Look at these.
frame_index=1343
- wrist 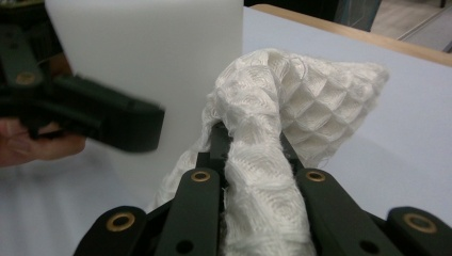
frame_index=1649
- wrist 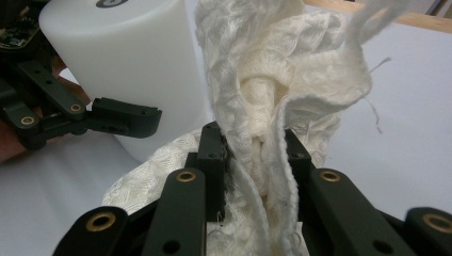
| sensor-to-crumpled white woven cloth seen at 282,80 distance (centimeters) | 9.2 |
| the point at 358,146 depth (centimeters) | 19.2 |
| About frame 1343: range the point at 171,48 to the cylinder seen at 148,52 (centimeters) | 1.2 |
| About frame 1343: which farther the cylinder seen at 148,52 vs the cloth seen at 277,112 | cylinder |
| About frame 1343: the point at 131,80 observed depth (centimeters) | 12.6 |
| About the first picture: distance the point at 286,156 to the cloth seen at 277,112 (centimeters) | 1.7 |
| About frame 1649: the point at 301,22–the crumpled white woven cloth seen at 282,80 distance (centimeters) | 2.4 |
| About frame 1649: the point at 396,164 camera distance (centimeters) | 17.7 |
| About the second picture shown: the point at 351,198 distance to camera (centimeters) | 6.1 |
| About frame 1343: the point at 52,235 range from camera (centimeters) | 17.3 |
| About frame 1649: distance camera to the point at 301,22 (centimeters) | 9.1 |
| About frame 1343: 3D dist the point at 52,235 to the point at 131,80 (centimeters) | 14.1 |
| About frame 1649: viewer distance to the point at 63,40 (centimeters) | 11.9 |
